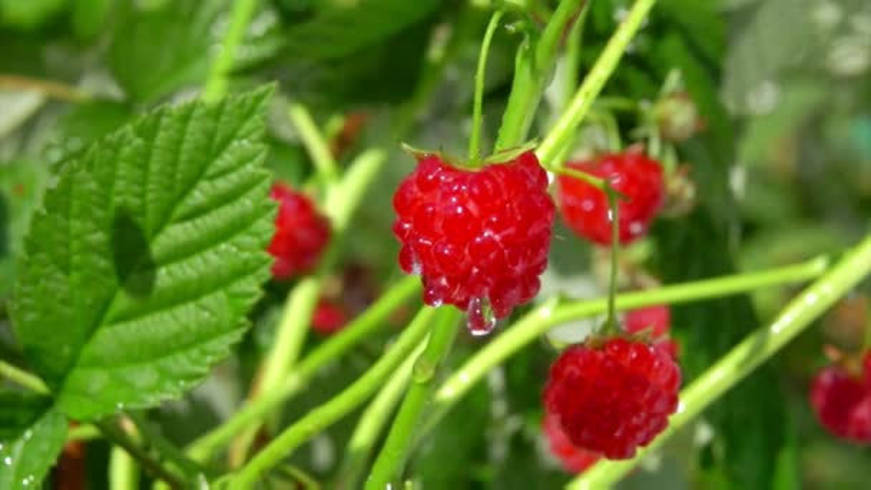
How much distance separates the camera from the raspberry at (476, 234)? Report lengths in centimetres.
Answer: Estimated at 26.1 centimeters.
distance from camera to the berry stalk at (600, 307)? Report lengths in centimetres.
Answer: Its depth is about 31.6 centimeters.
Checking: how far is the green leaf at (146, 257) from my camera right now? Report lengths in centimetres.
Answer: Around 29.9 centimeters.
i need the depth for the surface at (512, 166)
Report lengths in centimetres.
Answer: It's about 25.9 centimeters away.
